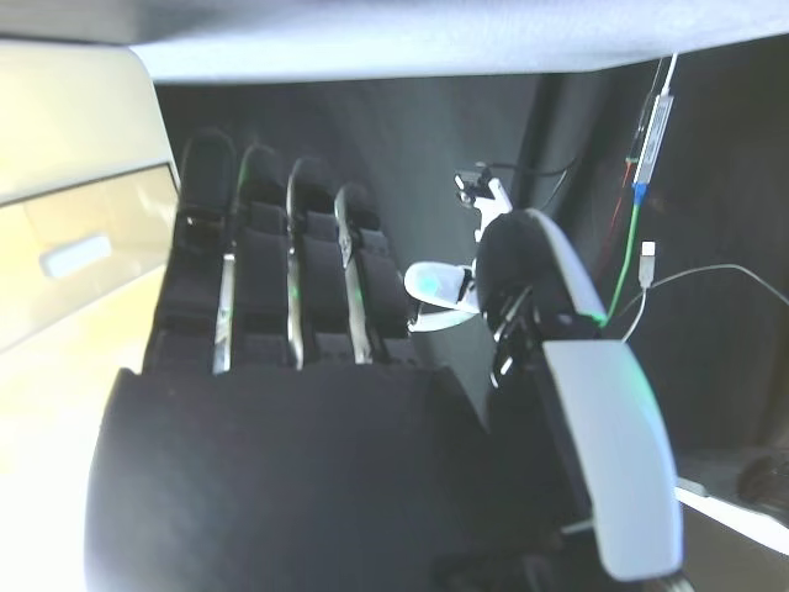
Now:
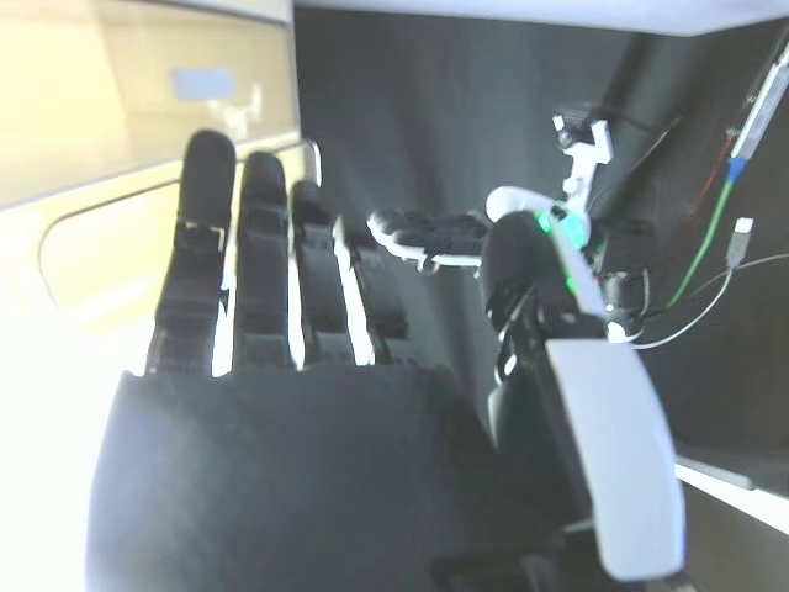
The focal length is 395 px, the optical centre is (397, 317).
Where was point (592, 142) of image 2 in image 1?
[491, 196]
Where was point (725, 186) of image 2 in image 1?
[634, 209]
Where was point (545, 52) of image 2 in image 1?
[464, 101]
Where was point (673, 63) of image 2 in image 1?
[583, 96]
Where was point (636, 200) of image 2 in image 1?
[574, 223]
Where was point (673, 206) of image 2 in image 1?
[610, 223]
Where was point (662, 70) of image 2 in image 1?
[574, 104]
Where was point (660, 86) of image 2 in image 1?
[575, 118]
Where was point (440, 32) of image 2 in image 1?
[366, 96]
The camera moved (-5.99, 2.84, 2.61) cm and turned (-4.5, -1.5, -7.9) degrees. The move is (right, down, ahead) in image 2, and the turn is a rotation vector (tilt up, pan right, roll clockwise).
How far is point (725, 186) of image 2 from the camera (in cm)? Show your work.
In image 1: (634, 209)
Lens distortion: too large to triangulate
Estimated depth ≈ 43.4 cm
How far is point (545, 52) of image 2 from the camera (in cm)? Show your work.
In image 1: (464, 101)
Lens distortion: too large to triangulate
Estimated depth ≈ 70.6 cm
